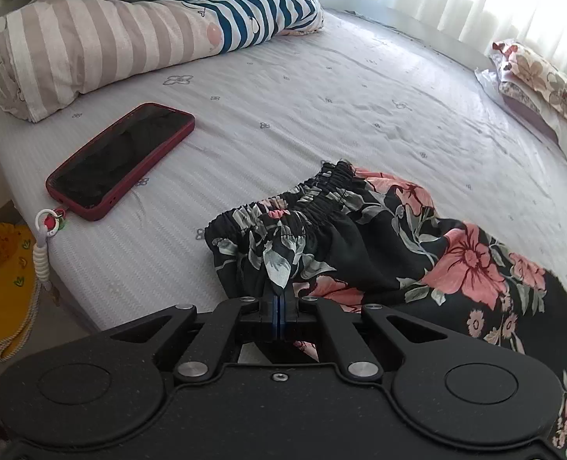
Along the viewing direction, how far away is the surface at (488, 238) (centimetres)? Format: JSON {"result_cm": 25.3}
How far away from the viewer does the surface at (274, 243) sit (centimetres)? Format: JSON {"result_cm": 18.0}
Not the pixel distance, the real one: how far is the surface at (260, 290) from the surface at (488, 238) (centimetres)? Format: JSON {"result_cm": 24.9}
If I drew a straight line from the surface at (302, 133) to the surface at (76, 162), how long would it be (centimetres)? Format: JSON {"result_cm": 25.0}
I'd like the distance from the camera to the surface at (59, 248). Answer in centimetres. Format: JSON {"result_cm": 17.8}
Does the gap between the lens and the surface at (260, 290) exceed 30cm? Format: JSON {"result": false}
